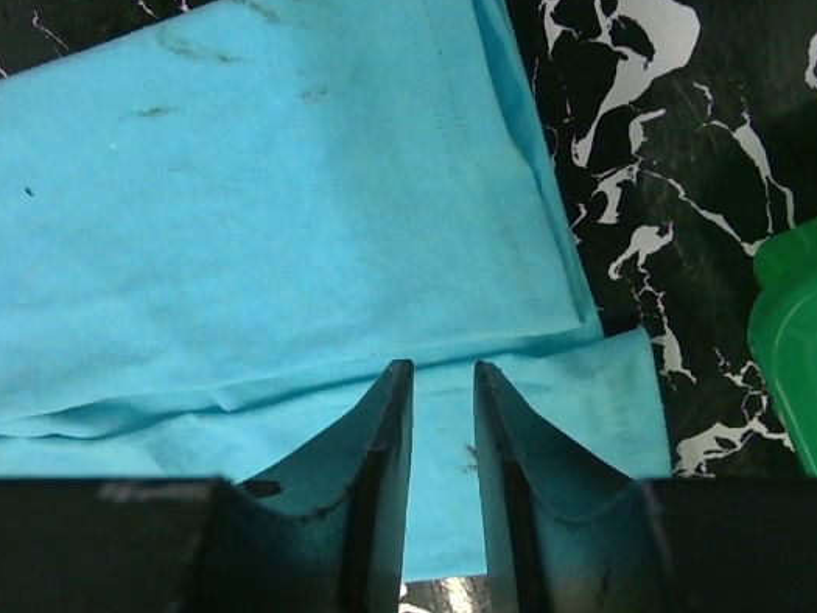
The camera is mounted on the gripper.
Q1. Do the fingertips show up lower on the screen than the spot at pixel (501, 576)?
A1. no

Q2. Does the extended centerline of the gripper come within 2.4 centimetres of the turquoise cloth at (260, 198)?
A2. no

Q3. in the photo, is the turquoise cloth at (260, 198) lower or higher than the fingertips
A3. higher

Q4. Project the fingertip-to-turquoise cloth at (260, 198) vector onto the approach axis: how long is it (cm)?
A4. roughly 6.8 centimetres

